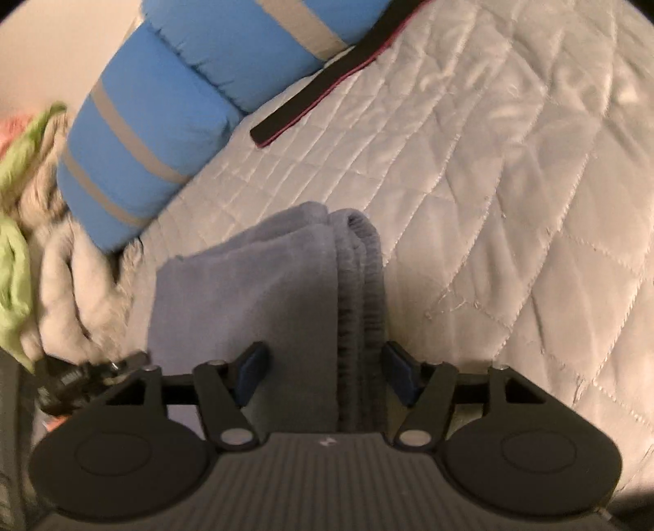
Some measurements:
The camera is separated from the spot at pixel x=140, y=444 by 5 centimetres.
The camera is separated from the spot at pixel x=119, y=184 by 55 centimetres.
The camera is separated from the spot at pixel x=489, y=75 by 16 centimetres.
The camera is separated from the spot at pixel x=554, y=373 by 9 centimetres.
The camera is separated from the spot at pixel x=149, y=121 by 44 centimetres.
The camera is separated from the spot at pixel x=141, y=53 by 36 centimetres.
